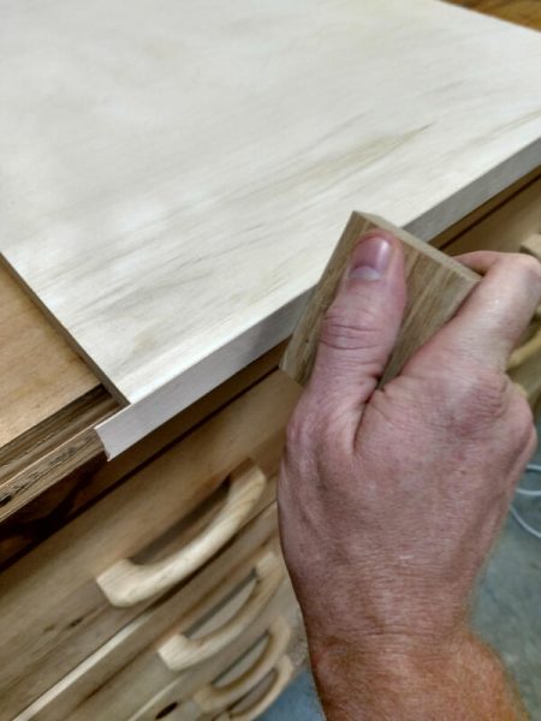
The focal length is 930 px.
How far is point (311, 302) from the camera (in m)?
0.391
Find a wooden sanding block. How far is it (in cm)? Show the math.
Pixel: (422, 297)
Endpoints: (280, 364), (461, 263)
Span in pixels = √((461 - 280)² + (364 - 263)²) = 207 px
True span ≈ 8.5 cm
Depth = focal length × true span / span in pixels = 930 × 8.5 / 207 = 38.2 cm
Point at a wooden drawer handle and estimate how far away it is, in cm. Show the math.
Pixel: (194, 553)
Endpoints: (112, 603), (266, 482)
Span in pixels = √((266 - 112)² + (603 - 482)²) = 196 px
True span ≈ 9.3 cm
Depth = focal length × true span / span in pixels = 930 × 9.3 / 196 = 44.1 cm
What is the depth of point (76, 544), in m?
0.398
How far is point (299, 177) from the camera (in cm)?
43.3
